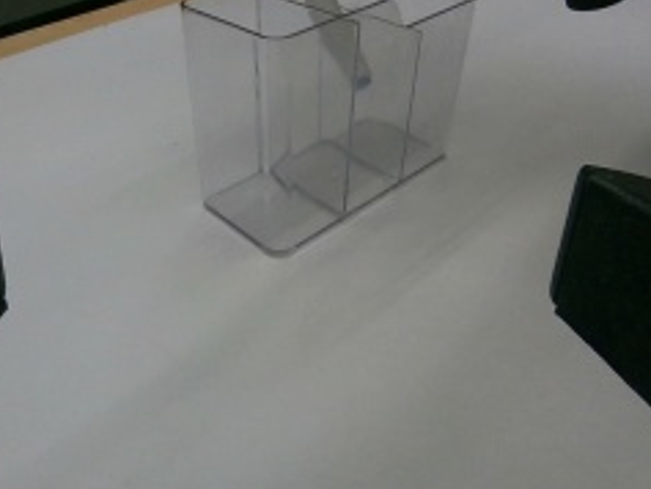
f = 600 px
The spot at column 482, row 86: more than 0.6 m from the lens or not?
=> No
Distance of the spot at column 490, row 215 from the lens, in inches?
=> 11.8 in
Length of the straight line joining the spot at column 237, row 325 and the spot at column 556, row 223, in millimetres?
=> 157 mm
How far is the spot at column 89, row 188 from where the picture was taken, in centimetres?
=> 30.8 cm
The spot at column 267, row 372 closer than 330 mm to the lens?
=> Yes
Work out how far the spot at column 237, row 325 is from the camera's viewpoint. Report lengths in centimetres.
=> 23.9 cm
